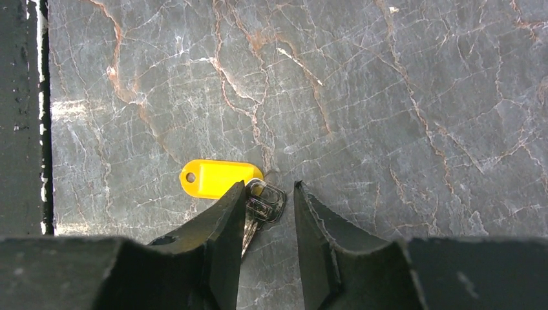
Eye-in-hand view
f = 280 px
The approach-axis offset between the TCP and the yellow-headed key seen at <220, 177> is 0.8 centimetres.
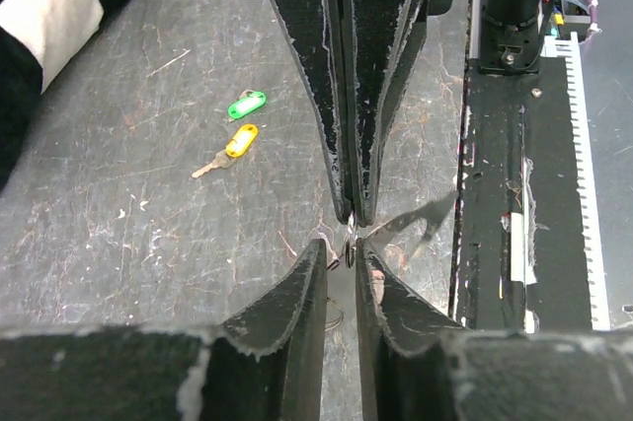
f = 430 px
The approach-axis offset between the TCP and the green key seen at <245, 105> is 33.1 centimetres.
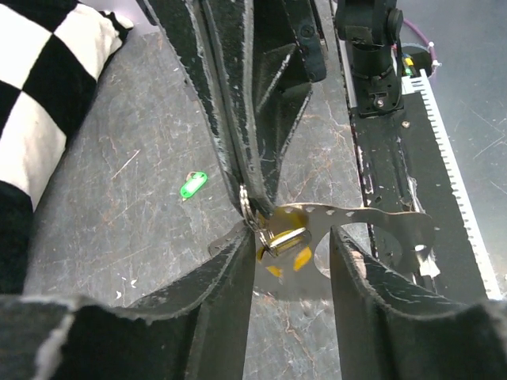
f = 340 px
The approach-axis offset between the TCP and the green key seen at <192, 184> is 26.9 centimetres.
